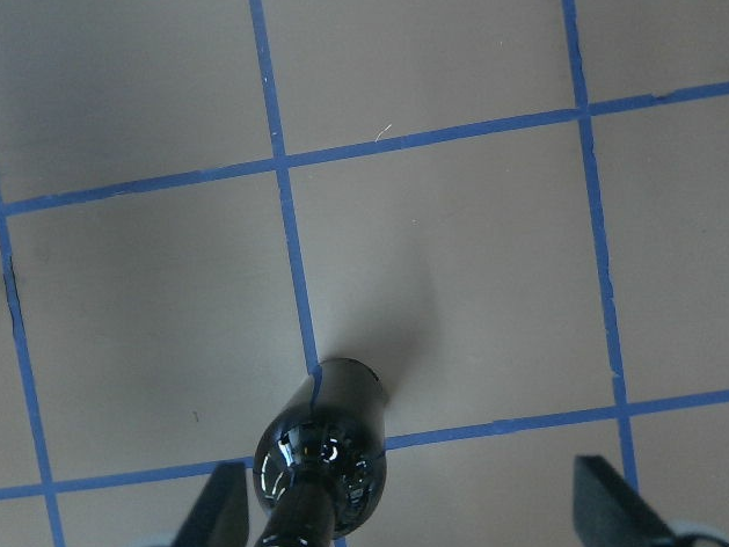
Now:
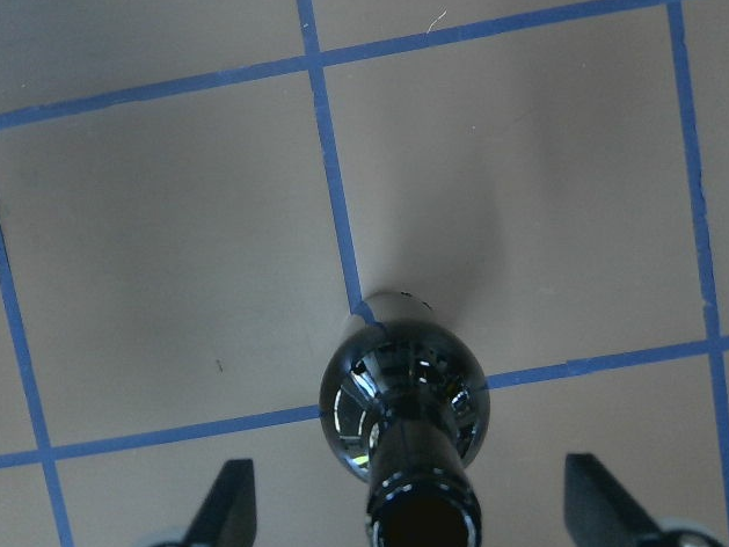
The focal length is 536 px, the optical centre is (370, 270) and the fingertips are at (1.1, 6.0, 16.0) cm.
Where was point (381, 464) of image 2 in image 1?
[268, 525]
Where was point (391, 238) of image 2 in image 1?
[343, 312]
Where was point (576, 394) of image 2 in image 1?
[501, 450]
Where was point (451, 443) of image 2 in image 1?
[332, 510]
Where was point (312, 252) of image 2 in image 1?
[276, 322]
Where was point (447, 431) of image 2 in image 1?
[336, 499]
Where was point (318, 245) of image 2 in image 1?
[281, 316]
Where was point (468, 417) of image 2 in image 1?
[366, 480]
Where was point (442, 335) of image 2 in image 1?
[352, 418]
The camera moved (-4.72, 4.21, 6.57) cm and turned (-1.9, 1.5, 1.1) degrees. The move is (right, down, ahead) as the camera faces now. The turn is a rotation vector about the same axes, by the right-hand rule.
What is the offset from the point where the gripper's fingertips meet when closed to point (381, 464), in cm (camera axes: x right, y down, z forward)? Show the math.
Same point in image 1: (268, 525)
Lens distortion: small
Corrected for the turn = (268, 525) rotated by (1.9, -1.5, -1.1) degrees = (260, 507)
Shift in x = 260 - 381 = -121 px
Pixels from centre = 260 - 370 = -110 px
Depth = (focal length · move right - pixels from centre · move ahead) / shift = (536 · (-4.72) - (-110) · 6.57) / (-121) = (-2529.92 - (-722.7)) / (-121) = -1807.22 / (-121) = 14.9 cm
Right of the camera = (x - centre x) · depth / focal length = (381 - 370) · 14.9 / 536 = 0.3 cm
Down from the camera = (y - centre y) · depth / focal length = (464 - 270) · 14.9 / 536 = 5.4 cm
From the fingertips = (right, down, depth) - fingertips = (0.3, 5.4, 14.9) - (1.1, 6.0, 16.0) = (-0.8, -0.6, -1.1) cm
Between the fingers? yes
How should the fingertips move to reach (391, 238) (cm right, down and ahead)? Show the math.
Same point in image 1: (343, 312)
Lens distortion: small
Corrected for the turn = (343, 312) rotated by (1.9, -1.5, -1.1) degrees = (330, 295)
Shift in x = 330 - 391 = -61 px
Pixels from centre = 330 - 370 = -40 px
Depth = (focal length · move right - pixels from centre · move ahead) / shift = (536 · (-4.72) - (-40) · 6.57) / (-61) = (-2529.92 - (-262.8)) / (-61) = -2267.12 / (-61) = 37.2 cm
Right of the camera = (x - centre x) · depth / focal length = (391 - 370) · 37.2 / 536 = 1.5 cm
Down from the camera = (y - centre y) · depth / focal length = (238 - 270) · 37.2 / 536 = -2.2 cm
From the fingertips = (right, down, depth) - fingertips = (1.5, -2.2, 37.2) - (1.1, 6.0, 16.0) = (0.4, -8.2, 21.2) cm
Between the fingers? no
